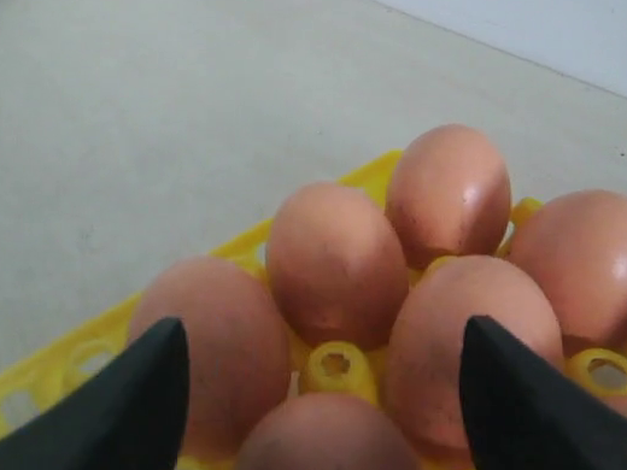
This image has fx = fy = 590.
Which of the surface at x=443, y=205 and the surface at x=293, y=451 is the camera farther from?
surface at x=443, y=205
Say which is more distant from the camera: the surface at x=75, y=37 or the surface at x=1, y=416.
surface at x=75, y=37
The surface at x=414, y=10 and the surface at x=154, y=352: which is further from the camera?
surface at x=414, y=10
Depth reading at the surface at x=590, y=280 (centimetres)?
15.9
